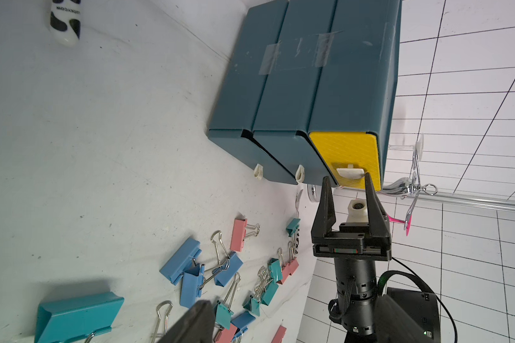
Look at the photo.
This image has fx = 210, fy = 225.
If you packed items into a bag while scanning the picture left to right, would the blue clip located at (x=180, y=261) go in after the teal binder clip located at (x=76, y=318)? Answer: Yes
If the blue clip located at (x=180, y=261) slid into the teal binder clip located at (x=76, y=318), which way would the teal binder clip located at (x=76, y=318) get knocked from the camera's view, left or right? Answer: Left
